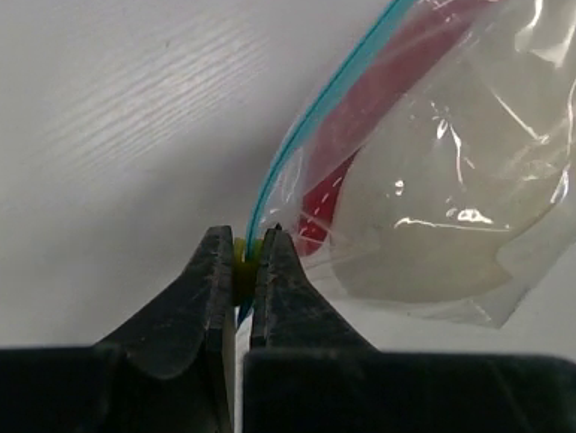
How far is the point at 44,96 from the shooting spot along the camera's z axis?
0.22 m

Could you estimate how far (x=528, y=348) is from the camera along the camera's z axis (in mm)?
328

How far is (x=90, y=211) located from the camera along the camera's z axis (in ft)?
0.75

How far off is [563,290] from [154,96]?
0.839ft

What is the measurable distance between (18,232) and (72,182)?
2.7 cm

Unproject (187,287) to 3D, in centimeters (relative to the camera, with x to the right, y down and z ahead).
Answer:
(-1.8, 1.2, 10.3)

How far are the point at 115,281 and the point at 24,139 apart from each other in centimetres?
6.5

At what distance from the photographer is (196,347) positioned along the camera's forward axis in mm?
78

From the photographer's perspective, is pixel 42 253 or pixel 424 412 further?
pixel 42 253

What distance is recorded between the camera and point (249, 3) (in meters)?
0.27

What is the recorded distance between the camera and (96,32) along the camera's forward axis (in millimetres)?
234

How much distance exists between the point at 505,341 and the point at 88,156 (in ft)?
0.77

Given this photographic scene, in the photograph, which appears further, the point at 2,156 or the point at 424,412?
the point at 2,156

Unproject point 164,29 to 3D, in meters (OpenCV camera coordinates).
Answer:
(-0.053, -0.081, 0.247)

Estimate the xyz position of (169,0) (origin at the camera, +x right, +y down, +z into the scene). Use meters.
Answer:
(-0.052, -0.095, 0.249)

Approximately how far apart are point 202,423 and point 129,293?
0.560 ft

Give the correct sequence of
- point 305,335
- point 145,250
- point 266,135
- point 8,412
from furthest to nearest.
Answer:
point 266,135 > point 145,250 > point 305,335 > point 8,412

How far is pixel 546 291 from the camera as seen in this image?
33.7 cm

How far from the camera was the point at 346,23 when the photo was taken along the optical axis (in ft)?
0.95

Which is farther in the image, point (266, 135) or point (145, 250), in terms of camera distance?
point (266, 135)

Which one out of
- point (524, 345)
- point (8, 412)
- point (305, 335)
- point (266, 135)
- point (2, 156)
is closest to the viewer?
point (8, 412)

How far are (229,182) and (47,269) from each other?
82mm

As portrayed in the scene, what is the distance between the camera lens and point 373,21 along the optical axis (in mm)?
297
